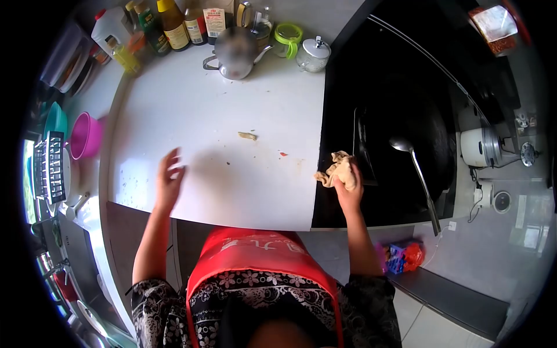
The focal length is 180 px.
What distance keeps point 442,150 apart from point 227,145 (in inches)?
27.92

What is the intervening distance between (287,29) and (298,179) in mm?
437

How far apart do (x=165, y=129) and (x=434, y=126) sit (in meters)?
0.867

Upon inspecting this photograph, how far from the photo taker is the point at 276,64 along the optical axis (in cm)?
47.1

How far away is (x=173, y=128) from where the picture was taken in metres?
0.396

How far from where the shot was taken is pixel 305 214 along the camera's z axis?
48.6 centimetres

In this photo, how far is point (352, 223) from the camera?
0.429 metres

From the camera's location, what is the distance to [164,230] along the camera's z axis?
28.5 centimetres

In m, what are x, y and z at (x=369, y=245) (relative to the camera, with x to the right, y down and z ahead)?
(0.186, 0.185, 0.400)

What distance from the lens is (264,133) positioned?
465 millimetres

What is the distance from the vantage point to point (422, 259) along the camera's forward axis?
139.8 cm

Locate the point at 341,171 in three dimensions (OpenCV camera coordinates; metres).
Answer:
(0.116, -0.004, 0.456)

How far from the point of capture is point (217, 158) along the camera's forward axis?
1.413 feet

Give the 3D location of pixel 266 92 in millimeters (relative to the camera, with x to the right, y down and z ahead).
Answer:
(-86, -227, 464)

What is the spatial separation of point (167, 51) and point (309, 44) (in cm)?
46.4

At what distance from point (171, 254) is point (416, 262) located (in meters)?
2.146

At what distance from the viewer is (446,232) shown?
1.238 meters
